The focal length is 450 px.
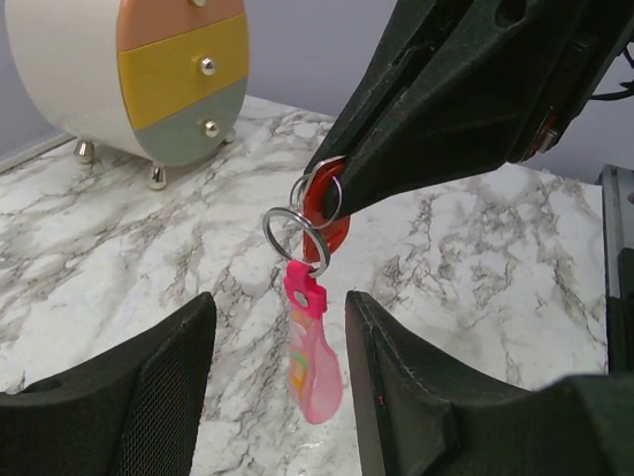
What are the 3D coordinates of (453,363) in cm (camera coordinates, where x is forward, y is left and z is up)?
(8.8, -2.6, -2.4)

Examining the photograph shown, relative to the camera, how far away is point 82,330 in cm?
37.7

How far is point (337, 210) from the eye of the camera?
0.151 m

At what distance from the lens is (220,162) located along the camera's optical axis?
24.45 inches

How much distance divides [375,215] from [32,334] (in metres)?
0.374

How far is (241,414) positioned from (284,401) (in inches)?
1.35

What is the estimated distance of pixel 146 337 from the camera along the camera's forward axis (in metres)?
0.101

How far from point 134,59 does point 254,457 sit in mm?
376

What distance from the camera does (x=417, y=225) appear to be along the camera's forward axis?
0.538 metres

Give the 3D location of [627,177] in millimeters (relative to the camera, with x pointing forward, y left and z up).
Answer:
(660, -447, 87)

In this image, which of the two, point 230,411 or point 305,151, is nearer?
point 230,411

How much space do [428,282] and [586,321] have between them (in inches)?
5.93

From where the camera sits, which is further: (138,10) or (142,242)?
(142,242)

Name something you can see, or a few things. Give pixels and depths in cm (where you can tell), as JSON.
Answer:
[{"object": "keyring", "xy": [305, 298]}, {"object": "key", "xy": [334, 231], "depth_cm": 16.6}]

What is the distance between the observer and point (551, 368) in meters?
0.387

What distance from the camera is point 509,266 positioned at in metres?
0.492

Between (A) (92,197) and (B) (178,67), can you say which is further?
(A) (92,197)

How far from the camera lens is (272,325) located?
39.9 centimetres
